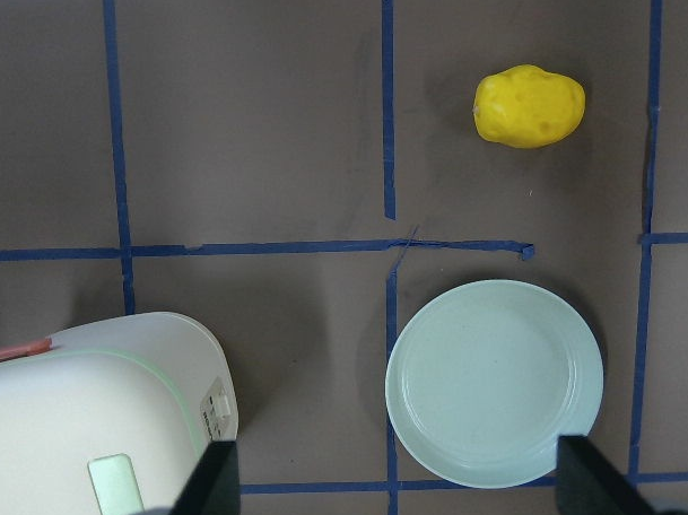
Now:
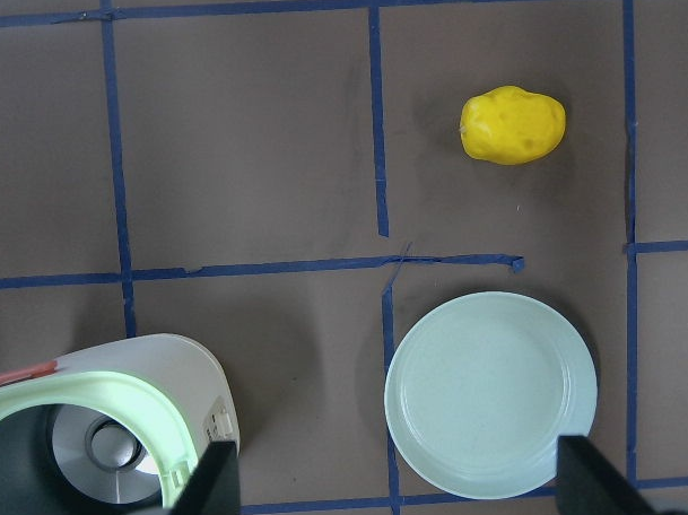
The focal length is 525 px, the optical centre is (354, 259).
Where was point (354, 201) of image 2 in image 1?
[360, 181]
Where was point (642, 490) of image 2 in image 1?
[643, 486]
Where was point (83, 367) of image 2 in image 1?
[78, 346]
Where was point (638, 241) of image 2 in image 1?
[654, 231]
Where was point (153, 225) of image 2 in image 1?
[153, 200]
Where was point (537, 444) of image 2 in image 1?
[538, 435]
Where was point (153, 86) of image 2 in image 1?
[155, 55]
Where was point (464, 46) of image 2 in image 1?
[482, 21]
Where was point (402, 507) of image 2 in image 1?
[400, 492]
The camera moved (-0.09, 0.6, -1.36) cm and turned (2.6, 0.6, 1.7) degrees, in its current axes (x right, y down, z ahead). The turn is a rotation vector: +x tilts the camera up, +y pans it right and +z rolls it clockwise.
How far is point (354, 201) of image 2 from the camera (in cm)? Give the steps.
Same point in image 1: (360, 181)
Lens distortion: small
Corrected for the turn = (360, 181) rotated by (-2.6, -0.6, -1.7) degrees = (353, 205)
Shift in y = 205 − 201 = 4 px, too small to triangulate
Depth ≈ 49.6 cm
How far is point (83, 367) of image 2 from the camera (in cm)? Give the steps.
Same point in image 1: (78, 346)
Lens distortion: small
Corrected for the turn = (78, 346) rotated by (-2.6, -0.6, -1.7) degrees = (72, 380)
Shift in y = 380 − 367 = 13 px
Pixels from centre = 380 − 259 = 121 px
Depth = (focal length × move down − pixels from centre × move ahead) / shift = (525 × 0.6 − 121 × (-1.36)) / 13 = (315 − (-164.56)) / 13 = 479.56 / 13 = 36.9 cm
